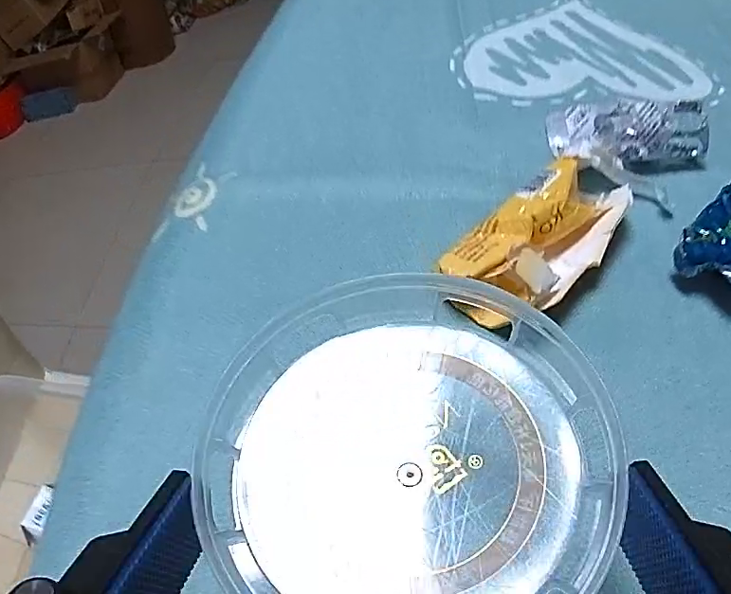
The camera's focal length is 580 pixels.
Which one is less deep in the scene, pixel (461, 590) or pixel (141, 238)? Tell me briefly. Closer: pixel (461, 590)
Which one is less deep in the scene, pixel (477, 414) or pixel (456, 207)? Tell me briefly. Closer: pixel (477, 414)
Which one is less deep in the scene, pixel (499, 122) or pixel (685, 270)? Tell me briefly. Closer: pixel (685, 270)
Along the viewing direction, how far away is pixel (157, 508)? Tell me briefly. 0.097 m, roughly.
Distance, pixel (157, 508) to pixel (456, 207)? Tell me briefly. ~0.177 m
